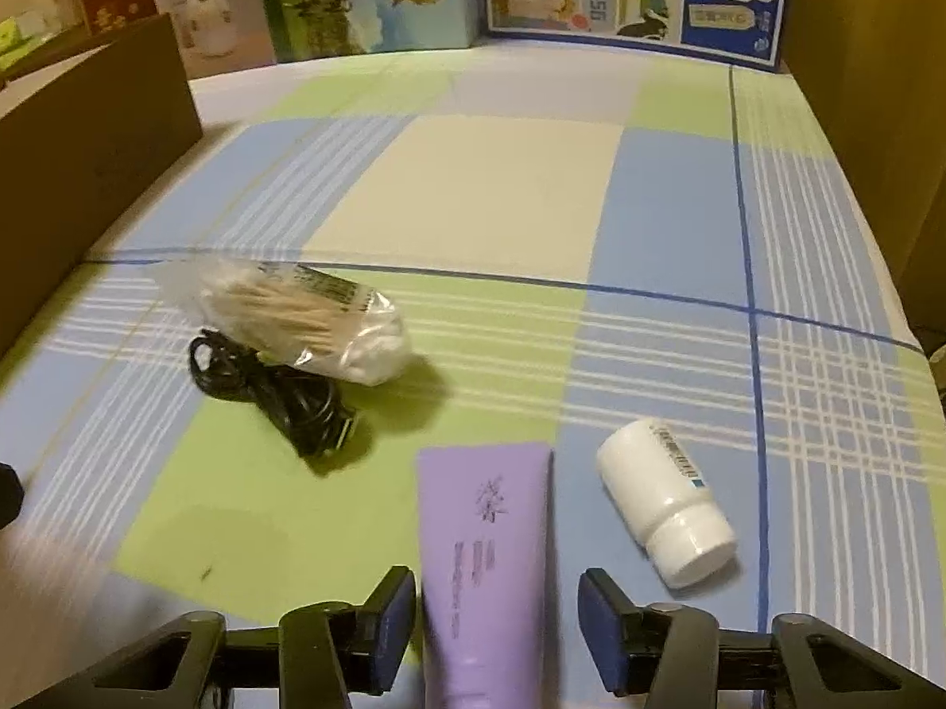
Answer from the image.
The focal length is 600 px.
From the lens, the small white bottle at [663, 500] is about 16.2 cm away.
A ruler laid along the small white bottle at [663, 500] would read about 5.0 cm.
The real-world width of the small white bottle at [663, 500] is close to 2.6 cm.
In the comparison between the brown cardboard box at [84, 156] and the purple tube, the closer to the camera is the purple tube.
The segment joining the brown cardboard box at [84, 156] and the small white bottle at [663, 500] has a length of 39.0 cm.
